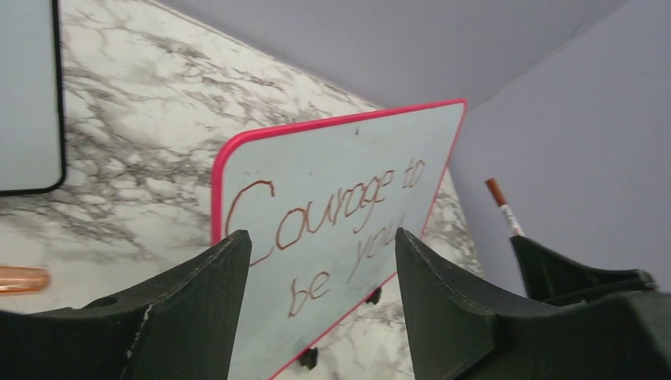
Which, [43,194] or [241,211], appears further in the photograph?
[43,194]

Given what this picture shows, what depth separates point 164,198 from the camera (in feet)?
1.404

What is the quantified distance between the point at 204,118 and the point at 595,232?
0.774 meters

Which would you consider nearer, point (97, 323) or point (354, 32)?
point (97, 323)

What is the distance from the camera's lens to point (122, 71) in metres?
0.471

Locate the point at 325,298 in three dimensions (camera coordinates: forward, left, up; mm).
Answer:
(400, 15, -122)

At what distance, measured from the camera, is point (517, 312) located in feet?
0.202

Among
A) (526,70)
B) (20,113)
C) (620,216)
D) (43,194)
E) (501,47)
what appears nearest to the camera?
(20,113)

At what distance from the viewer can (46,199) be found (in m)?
0.351

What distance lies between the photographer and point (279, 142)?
235 millimetres

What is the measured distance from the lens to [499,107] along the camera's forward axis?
905 mm

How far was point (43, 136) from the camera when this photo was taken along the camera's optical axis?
0.310 metres

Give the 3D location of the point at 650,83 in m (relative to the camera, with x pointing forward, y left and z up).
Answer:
(0.662, -0.609, 0.216)

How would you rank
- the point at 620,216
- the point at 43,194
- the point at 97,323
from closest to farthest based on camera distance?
the point at 97,323
the point at 43,194
the point at 620,216

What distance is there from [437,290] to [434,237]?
705 millimetres

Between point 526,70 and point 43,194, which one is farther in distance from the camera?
point 526,70

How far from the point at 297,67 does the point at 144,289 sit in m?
0.715

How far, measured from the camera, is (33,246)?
328 millimetres

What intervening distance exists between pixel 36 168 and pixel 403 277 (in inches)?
14.34

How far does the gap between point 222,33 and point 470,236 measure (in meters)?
0.721

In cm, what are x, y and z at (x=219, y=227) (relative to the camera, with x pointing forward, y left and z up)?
(22.5, 7.8, -2.2)

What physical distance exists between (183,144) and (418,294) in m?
0.455

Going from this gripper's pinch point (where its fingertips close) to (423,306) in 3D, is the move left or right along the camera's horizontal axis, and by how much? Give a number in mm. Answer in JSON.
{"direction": "right", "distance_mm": 32}

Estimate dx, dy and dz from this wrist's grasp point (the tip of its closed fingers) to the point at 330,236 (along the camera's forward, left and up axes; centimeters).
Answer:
(19.8, 0.1, -2.4)

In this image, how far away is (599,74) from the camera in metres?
0.733

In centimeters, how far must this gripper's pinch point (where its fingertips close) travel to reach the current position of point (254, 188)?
10.3

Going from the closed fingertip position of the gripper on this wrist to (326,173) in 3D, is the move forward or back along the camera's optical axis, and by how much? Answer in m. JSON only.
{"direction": "forward", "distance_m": 0.146}
